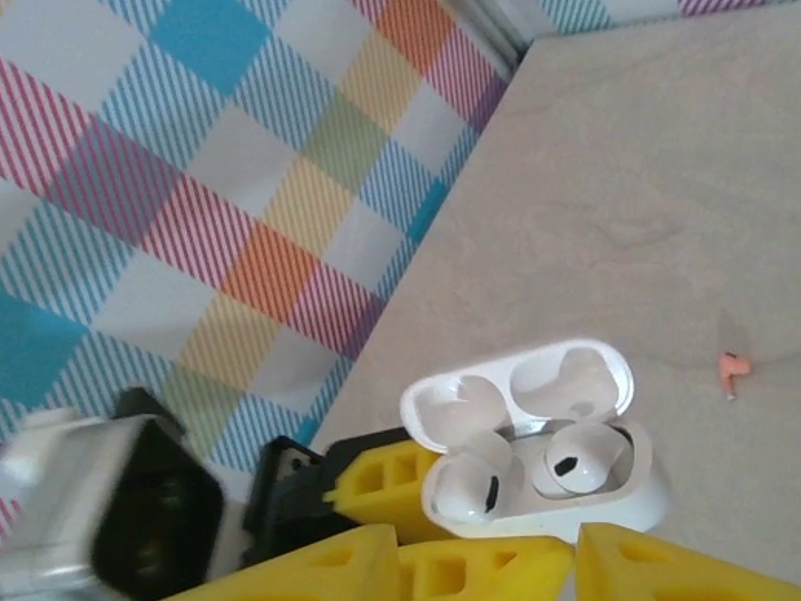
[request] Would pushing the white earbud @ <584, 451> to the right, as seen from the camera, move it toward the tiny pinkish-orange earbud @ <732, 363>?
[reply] Yes
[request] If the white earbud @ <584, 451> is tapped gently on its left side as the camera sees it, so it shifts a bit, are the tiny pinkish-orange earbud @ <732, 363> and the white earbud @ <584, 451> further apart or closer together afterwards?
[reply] Closer together
